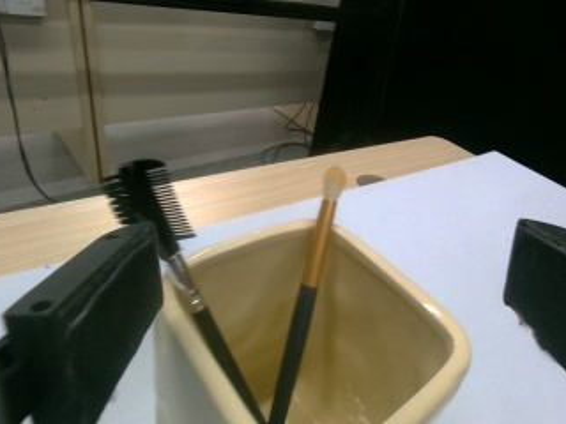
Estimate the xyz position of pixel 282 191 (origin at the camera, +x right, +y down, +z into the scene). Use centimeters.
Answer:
(-0.1, -2.2, 41.9)

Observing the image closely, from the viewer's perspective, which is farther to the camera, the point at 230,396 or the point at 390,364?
the point at 390,364

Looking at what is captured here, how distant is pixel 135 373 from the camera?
0.206 m

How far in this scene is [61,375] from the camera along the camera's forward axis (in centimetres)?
5.8

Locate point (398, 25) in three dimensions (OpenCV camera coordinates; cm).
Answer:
(39.6, -63.9, 129.0)

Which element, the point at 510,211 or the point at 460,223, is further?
the point at 510,211

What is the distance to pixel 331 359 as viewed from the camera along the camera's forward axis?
18.4 centimetres

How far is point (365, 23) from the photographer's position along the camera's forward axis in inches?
48.49

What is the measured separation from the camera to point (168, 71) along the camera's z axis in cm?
134.8

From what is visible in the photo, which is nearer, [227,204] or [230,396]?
[230,396]

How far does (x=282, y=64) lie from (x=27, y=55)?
93.1 cm

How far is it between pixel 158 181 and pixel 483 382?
24.4 cm

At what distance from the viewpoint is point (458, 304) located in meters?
0.293

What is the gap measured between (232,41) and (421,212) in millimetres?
1269

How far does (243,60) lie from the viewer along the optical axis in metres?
1.516

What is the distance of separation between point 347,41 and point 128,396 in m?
1.277

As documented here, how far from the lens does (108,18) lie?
1.146m
